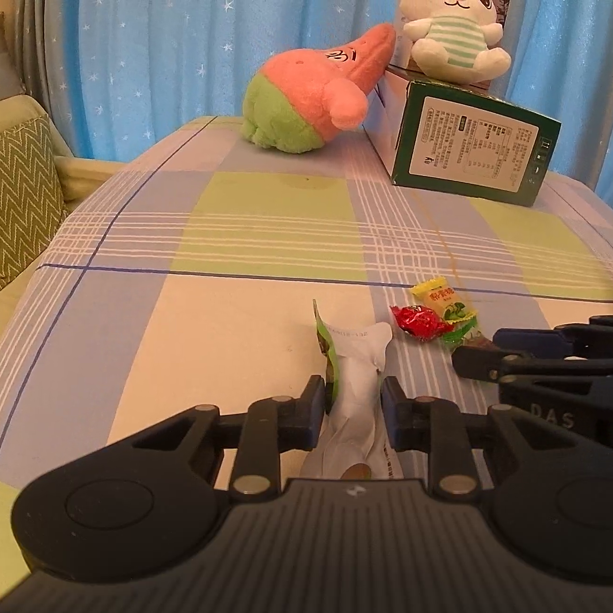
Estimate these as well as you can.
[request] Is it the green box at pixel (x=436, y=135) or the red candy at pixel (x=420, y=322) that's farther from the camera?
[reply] green box
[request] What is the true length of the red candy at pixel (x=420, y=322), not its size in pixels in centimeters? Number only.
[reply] 3.7
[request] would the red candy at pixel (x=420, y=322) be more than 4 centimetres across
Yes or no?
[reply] No.
